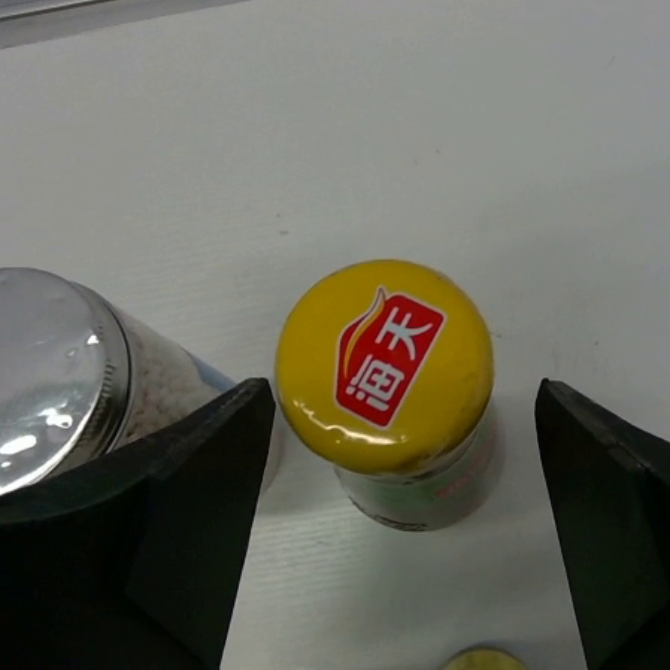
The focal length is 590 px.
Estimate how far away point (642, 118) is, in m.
0.315
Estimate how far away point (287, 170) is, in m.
0.318
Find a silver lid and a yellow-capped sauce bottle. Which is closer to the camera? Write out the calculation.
Silver lid: pixel (29, 375), depth ≈ 13.1 cm
Yellow-capped sauce bottle: pixel (384, 352), depth ≈ 8.5 cm
Comparison: 8.5 < 13.1
Closer to the camera: yellow-capped sauce bottle
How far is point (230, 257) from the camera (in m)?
0.303
